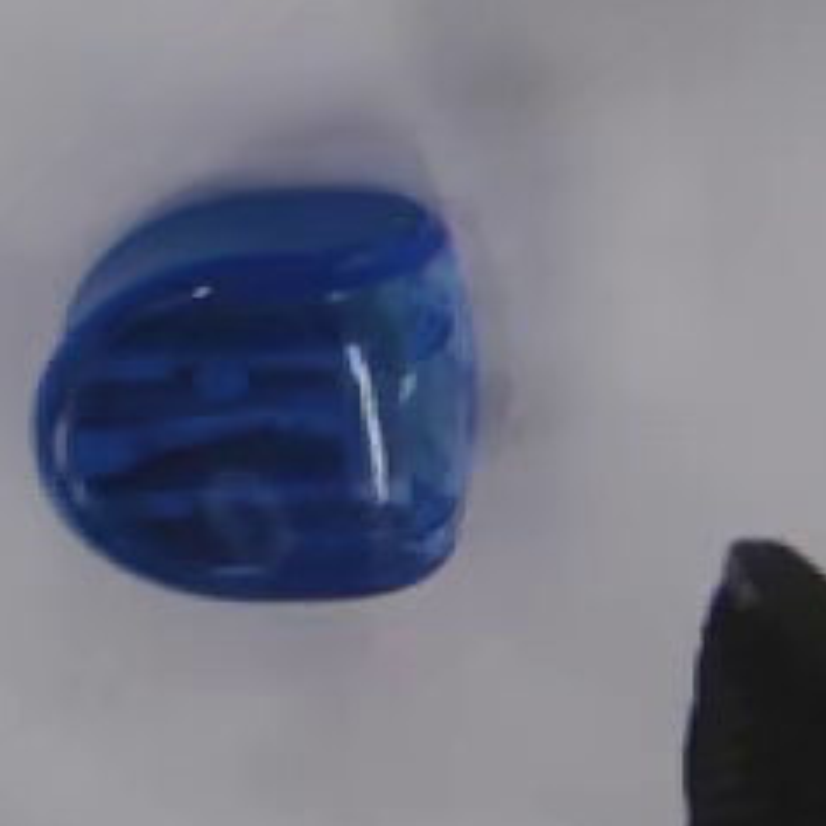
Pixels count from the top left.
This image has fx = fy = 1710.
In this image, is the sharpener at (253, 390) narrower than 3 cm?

no

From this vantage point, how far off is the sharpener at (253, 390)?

15.6 cm

